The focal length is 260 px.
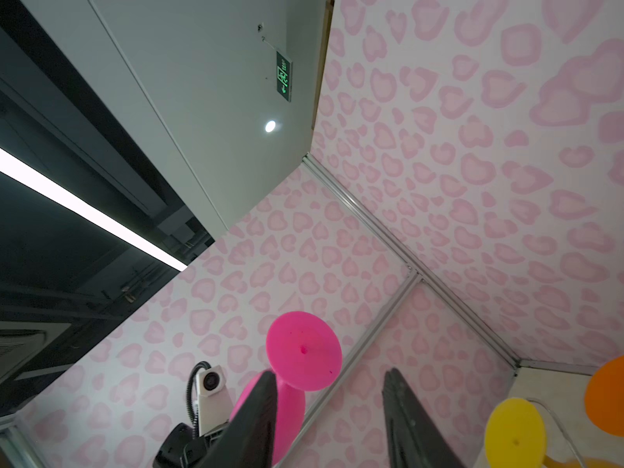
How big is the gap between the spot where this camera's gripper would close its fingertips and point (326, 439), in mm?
800

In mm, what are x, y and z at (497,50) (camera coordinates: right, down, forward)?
(283, -261, 384)

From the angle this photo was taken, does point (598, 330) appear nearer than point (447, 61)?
No

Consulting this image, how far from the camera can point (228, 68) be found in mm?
1844

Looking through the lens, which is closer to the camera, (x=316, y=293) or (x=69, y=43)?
(x=316, y=293)

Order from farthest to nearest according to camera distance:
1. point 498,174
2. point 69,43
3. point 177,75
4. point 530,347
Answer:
point 177,75
point 69,43
point 530,347
point 498,174

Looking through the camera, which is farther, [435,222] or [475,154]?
[435,222]

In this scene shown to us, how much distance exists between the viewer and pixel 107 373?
73.6 centimetres

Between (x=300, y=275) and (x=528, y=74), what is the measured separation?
2.299ft

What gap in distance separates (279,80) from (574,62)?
6.594ft

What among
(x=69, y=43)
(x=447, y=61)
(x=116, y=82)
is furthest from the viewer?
(x=116, y=82)

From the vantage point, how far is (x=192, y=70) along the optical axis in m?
1.675

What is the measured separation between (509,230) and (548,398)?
1.388 feet

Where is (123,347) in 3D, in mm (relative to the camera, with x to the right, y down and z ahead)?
(-522, 296, 760)

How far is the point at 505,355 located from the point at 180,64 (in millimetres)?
2071

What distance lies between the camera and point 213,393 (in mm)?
363

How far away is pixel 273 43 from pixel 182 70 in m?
0.720

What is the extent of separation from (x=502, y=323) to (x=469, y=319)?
3.71 inches

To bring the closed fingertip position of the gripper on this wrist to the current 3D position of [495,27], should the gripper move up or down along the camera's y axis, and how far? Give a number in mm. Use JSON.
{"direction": "up", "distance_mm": 334}

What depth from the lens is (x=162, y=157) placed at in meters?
1.971

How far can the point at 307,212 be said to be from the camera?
929 millimetres

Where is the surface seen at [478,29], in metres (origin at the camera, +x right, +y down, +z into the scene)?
(0.255, -0.292, 0.386)

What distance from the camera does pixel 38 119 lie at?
5.639 feet

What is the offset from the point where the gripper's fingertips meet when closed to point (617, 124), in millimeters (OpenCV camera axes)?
(408, -189, 235)

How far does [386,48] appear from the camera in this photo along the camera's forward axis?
516 millimetres

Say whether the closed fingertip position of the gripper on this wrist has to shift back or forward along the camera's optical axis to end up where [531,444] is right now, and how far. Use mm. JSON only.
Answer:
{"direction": "forward", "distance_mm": 139}

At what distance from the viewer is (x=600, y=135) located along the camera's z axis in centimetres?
34.9
